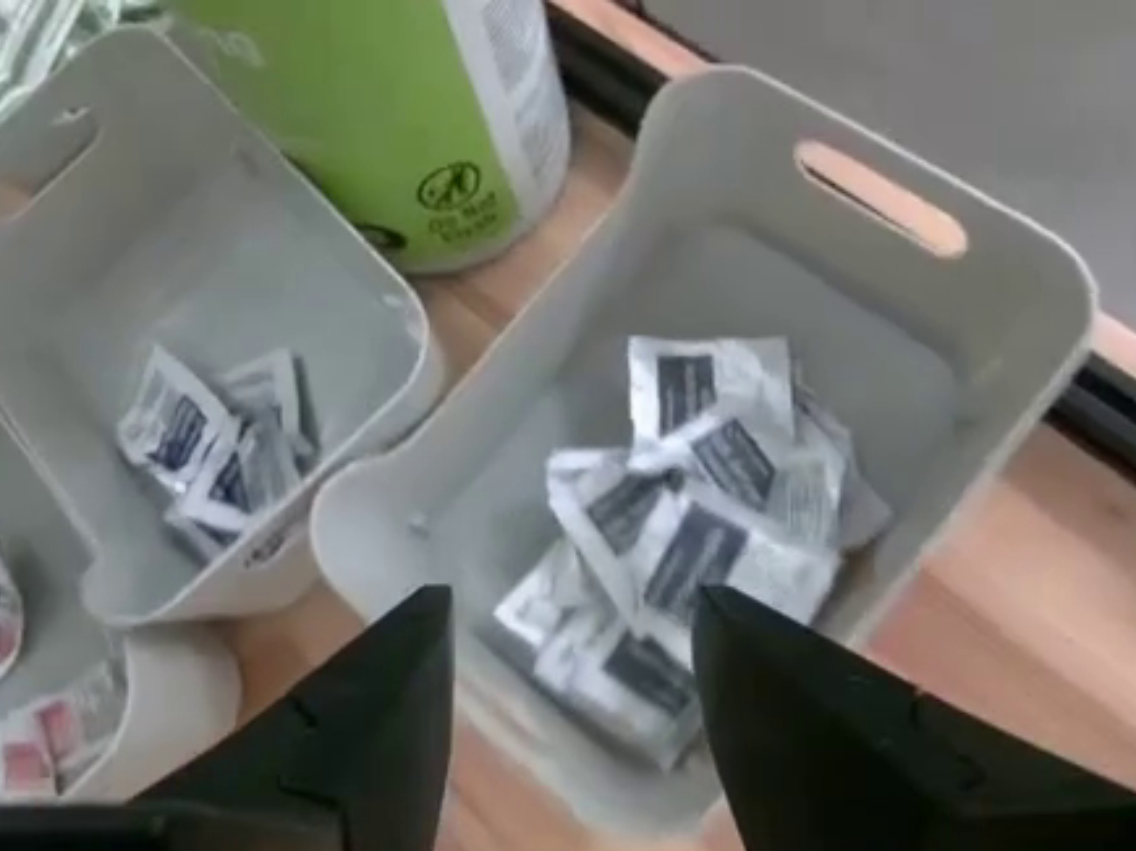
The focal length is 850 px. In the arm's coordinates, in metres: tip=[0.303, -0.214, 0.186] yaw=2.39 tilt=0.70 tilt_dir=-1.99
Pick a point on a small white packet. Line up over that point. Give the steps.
Small white packet: pixel (27, 773)
Spot straight below the gripper: (684, 684)
Error right in the image ≈ -0.249 m
Error up in the image ≈ -0.033 m
Image right, in the arm's axes = (cos(yaw), sin(yaw)) = (cos(2.39), sin(2.39)) = (-0.731, 0.683)
Image up, in the arm's axes = (-sin(yaw), cos(yaw)) = (-0.683, -0.731)
Move = error right × image right + error up × image up = -0.249 × (-0.731, 0.683) + (-0.033) × (-0.683, -0.731) = (0.205, -0.146) m
Target = tip + move = (0.303, -0.214) + (0.205, -0.146) = (0.508, -0.360) m
Length of the move = √(0.205² + (-0.146)²) = 0.252 m
Lined up to begin with (within 0.02 m)? 0.252 ≥ 0.02, so no
